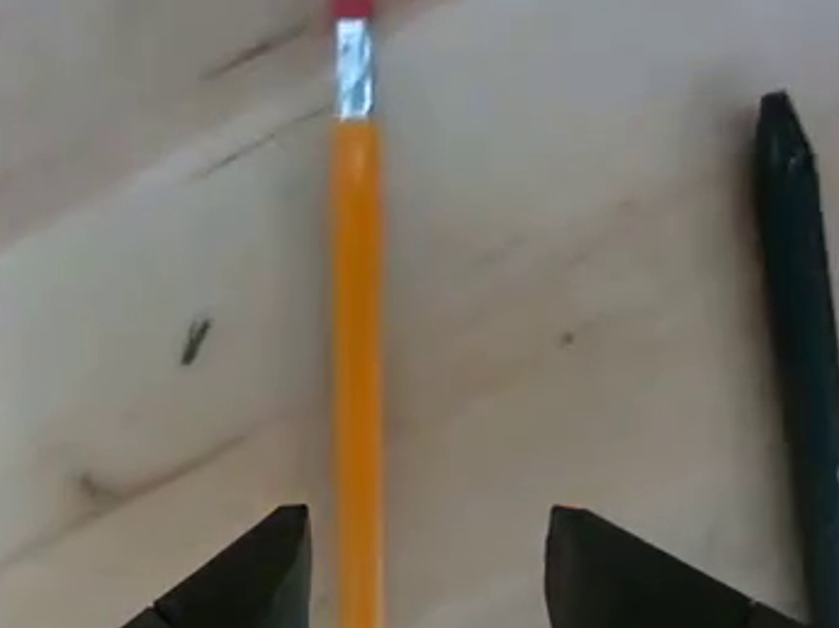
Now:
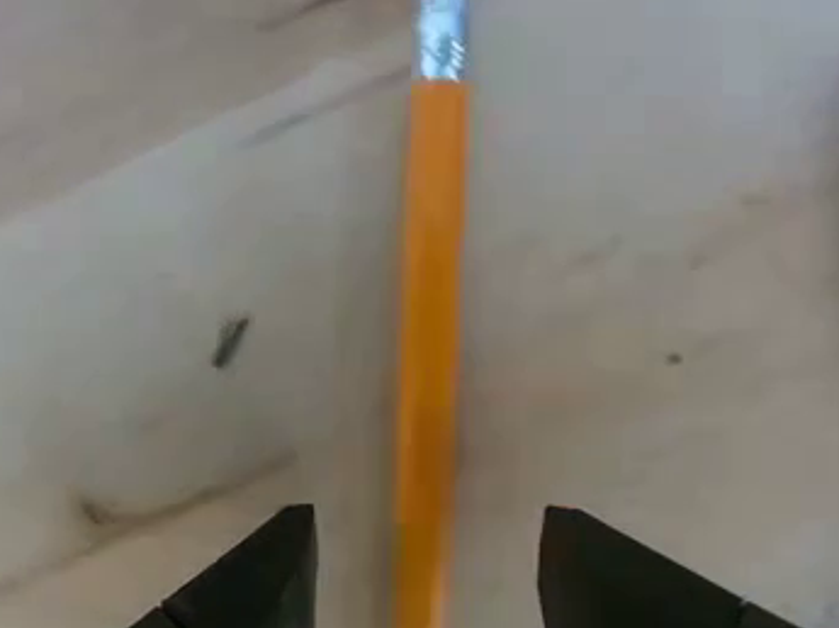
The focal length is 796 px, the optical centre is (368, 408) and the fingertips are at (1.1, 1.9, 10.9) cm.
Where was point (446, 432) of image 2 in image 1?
[379, 407]
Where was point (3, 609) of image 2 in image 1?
[23, 569]
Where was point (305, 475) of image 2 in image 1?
[265, 446]
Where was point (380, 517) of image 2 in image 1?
[327, 480]
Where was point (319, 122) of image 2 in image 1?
[257, 156]
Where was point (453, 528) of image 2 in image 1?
[388, 484]
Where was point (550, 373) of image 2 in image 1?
[465, 355]
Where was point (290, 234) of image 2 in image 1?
[238, 250]
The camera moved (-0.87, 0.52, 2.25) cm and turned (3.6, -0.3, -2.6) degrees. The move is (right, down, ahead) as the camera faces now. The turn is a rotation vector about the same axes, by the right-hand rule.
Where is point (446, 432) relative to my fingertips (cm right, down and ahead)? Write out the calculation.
In image 1: (379, 407)
Lens distortion: small
With the camera's turn undone = (379, 407) rotated by (-3.6, 0.3, 2.6) degrees = (382, 458)
Shift in x = 382 − 446 = -64 px
Pixels from centre = 382 − 368 = 14 px
Depth = (focal length × move right − pixels from centre × move ahead) ÷ shift = (796 × (-0.87) − 14 × 2.25) ÷ (-64) = (-692.52 − 31.5) ÷ (-64) = -724.02 ÷ (-64) = 11.3 cm
Right of the camera = (x − centre x) × depth ÷ focal length = (446 − 368) × 11.3 ÷ 796 = 1.1 cm
Down from the camera = (y − centre y) × depth ÷ focal length = (432 − 408) × 11.3 ÷ 796 = 0.3 cm
Offset = (right, down, depth) − fingertips = (1.1, 0.3, 11.3) − (1.1, 1.9, 10.9) = (0.0, -1.6, 0.4) cm
If I closed now, would that point be between the fingertips? maybe
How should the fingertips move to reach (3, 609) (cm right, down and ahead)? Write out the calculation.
In image 1: (23, 569)
Lens distortion: small, but the parallax is too slight for a reliable depth
Estimated depth ≈ 10.9 cm
Right of the camera = (x − centre x) × depth ÷ focal length = (3 − 368) × 10.9 ÷ 796 = -5.0 cm
Down from the camera = (y − centre y) × depth ÷ focal length = (609 − 408) × 10.9 ÷ 796 = 2.8 cm
Offset = (right, down, depth) − fingertips = (-5.0, 2.8, 10.9) − (1.1, 1.9, 10.9) = (-6.1, 0.9, 0.0) cm
If I closed now, would that point be between the fingertips? no
